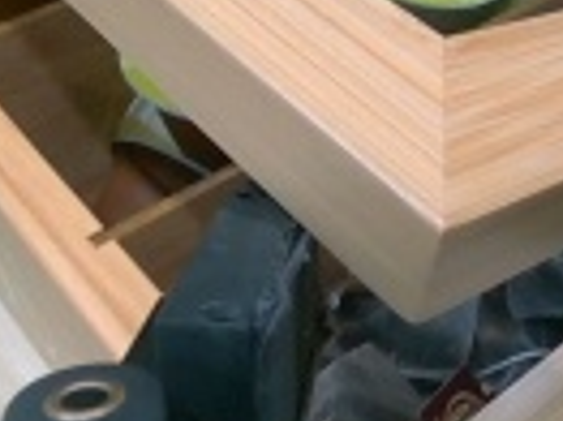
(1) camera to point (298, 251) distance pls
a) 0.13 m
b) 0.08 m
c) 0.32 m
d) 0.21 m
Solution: b
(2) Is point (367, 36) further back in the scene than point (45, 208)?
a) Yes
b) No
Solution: b
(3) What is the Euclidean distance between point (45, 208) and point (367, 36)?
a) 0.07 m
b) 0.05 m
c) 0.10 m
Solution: c
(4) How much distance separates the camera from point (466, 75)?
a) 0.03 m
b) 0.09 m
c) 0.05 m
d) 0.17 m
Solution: b
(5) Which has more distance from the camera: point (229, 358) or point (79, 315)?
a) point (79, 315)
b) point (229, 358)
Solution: a
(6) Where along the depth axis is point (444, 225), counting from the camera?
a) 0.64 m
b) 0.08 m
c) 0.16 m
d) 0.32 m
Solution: b
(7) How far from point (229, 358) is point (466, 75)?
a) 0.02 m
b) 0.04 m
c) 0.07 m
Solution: b
